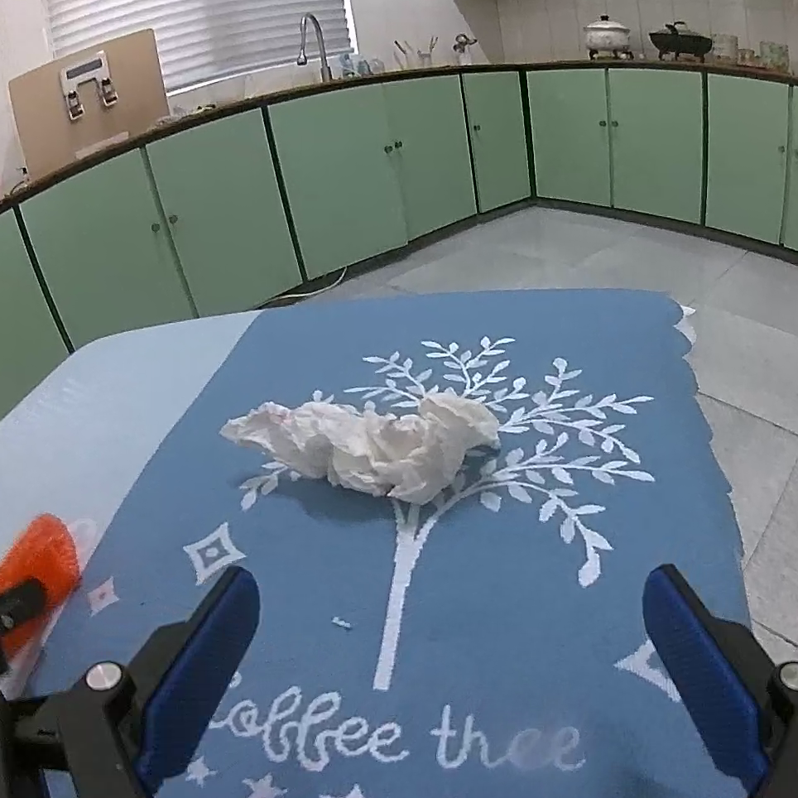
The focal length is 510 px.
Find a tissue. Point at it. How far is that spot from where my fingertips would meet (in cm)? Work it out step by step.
Where the fingertips would meet: at (457, 577), depth ≈ 12.9 cm
Tissue: at (406, 457), depth ≈ 20.4 cm
Ahead = object depth - fingertip depth = 20.4 - 12.9 = 7.5 cm
Right of the fingertips ≈ -2.0 cm
Down from the fingertips ≈ -2.8 cm
Straight-line distance = √(ahead² + right² + down²) = √(7.5² + (-2.0)² + (-2.8)²) = 8.3 cm
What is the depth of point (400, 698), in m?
0.148
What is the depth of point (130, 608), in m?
0.183
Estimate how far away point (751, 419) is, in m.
0.969
